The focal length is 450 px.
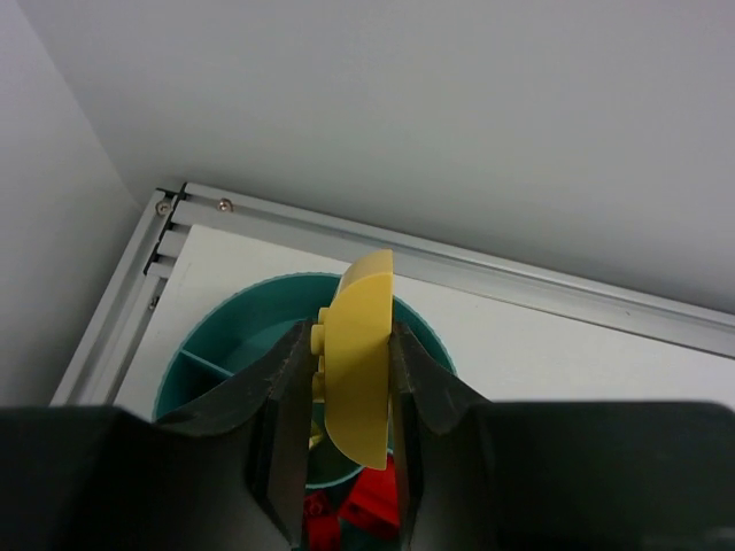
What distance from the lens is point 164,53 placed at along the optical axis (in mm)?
286

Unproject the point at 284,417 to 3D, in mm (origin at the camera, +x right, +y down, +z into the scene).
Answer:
(-17, 28, 87)

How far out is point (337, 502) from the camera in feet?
0.757

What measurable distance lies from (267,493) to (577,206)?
321 millimetres

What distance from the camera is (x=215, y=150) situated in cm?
36.3

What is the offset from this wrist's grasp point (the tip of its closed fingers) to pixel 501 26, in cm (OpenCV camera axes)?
(7.2, -14.5, 7.7)

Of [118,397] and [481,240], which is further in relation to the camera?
[481,240]

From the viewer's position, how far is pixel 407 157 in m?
0.324

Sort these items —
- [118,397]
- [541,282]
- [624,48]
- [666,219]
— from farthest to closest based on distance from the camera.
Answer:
[541,282]
[666,219]
[118,397]
[624,48]

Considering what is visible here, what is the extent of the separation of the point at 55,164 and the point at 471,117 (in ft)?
1.006

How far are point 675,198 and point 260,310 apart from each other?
0.936 feet

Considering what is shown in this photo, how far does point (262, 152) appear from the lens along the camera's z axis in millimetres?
352

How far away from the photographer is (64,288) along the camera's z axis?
377mm

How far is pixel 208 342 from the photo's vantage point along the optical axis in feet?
0.785

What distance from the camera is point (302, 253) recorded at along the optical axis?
0.351 metres

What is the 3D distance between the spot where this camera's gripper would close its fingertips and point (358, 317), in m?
0.024

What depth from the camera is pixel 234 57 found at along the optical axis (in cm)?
27.9

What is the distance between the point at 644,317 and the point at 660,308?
0.021 metres

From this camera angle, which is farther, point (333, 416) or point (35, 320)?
point (35, 320)

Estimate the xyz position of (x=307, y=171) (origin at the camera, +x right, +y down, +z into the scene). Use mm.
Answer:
(-52, -84, 362)

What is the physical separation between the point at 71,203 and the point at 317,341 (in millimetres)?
337

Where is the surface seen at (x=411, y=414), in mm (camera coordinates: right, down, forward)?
(7, 23, 74)

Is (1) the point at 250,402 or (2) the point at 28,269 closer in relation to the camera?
(1) the point at 250,402

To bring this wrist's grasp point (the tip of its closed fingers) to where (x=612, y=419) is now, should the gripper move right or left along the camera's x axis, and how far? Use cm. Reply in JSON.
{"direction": "right", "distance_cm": 2.5}

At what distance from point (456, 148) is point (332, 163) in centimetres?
9.7

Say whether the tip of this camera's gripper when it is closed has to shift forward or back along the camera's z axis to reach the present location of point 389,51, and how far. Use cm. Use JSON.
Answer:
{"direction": "forward", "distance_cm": 10.3}

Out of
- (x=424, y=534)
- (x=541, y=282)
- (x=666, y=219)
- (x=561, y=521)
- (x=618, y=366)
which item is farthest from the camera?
(x=541, y=282)
